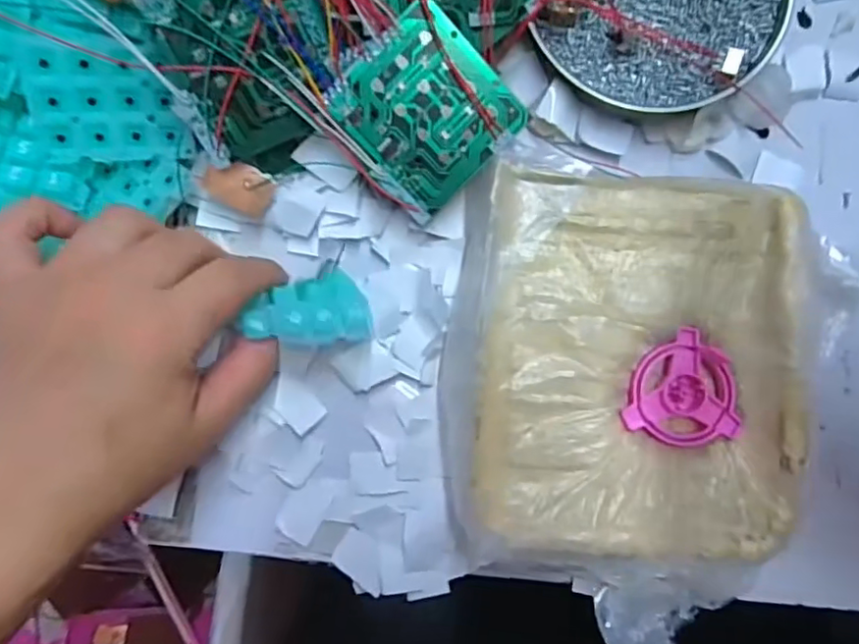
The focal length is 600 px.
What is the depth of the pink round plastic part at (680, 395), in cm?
28.7
